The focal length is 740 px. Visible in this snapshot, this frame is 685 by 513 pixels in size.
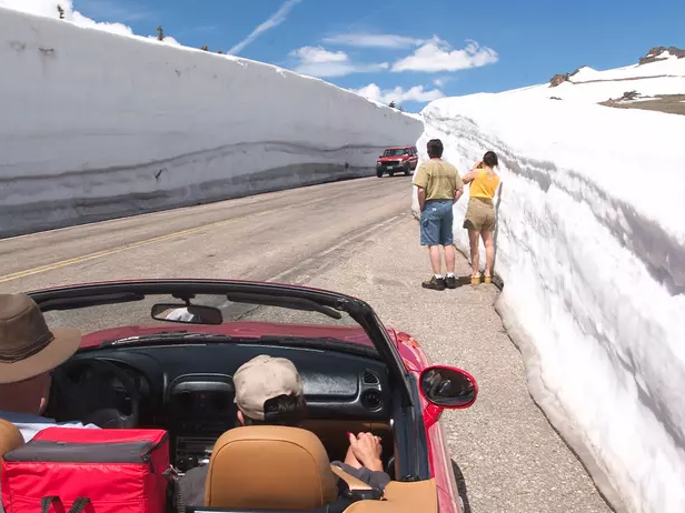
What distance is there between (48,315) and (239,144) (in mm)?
26593

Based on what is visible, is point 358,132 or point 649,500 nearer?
point 649,500

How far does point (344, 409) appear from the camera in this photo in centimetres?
293

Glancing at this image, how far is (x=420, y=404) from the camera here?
2.81m

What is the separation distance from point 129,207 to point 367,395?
19.6 meters

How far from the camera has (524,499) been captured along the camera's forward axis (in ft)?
12.8

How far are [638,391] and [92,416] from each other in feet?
9.06

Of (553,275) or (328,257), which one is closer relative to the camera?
(553,275)

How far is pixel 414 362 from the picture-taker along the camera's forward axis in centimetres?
363

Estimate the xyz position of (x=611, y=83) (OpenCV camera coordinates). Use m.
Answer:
(14.74, -9.52, 41.61)

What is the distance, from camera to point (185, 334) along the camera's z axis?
11.3ft

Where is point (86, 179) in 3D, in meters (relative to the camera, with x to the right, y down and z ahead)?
(-7.02, -2.12, 19.77)

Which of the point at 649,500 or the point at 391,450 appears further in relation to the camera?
the point at 649,500

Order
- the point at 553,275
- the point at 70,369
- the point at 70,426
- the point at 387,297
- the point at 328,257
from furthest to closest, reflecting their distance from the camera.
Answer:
the point at 328,257 > the point at 387,297 > the point at 553,275 > the point at 70,369 > the point at 70,426

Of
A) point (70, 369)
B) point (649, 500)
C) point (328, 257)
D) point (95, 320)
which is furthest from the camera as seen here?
point (328, 257)

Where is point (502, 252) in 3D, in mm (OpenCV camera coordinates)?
(1975, -48, 9298)

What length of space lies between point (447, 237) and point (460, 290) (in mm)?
695

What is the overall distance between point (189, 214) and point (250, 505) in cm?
1824

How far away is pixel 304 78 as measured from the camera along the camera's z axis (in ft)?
119

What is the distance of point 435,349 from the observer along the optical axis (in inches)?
259

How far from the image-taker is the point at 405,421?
98.9 inches

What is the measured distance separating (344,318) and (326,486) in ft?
3.35

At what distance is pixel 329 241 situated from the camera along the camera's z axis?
1325cm
